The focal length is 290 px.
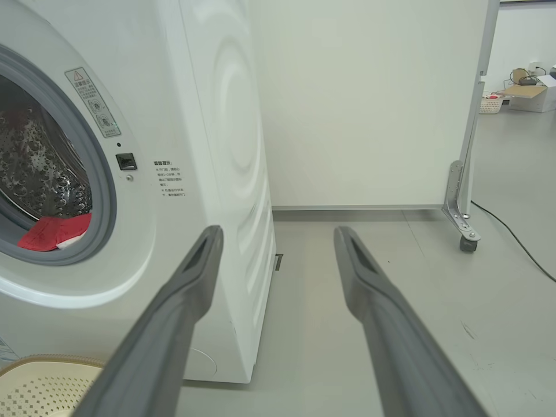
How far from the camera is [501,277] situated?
0.75 metres

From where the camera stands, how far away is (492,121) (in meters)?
2.06

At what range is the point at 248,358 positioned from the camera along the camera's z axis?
20.11 inches

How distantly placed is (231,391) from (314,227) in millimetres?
608

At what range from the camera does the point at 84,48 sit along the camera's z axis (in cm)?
26.0

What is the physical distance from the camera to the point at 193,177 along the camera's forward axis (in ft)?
1.05

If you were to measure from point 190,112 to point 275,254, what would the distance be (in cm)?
64.8

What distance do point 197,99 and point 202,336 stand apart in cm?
35.7

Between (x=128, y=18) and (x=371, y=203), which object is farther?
(x=371, y=203)

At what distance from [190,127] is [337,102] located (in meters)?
0.62

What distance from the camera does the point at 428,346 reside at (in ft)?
0.21

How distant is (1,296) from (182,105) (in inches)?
19.05

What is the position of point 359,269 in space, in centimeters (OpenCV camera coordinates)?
(2.4, 1.8, 8.6)

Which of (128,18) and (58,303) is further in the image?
(58,303)

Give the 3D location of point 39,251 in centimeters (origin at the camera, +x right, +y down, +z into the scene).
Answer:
(-37.4, 6.8, 42.4)

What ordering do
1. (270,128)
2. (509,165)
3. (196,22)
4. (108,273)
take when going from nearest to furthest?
(196,22)
(108,273)
(270,128)
(509,165)

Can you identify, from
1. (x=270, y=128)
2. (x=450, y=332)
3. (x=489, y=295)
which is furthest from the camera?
(x=270, y=128)

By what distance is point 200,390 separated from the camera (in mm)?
531

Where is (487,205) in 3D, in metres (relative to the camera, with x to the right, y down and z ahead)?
(0.778, -0.010, 1.071)

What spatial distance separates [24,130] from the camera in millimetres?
555

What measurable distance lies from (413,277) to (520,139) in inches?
59.48

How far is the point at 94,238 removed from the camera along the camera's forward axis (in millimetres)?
391

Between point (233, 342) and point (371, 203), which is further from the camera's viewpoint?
point (371, 203)
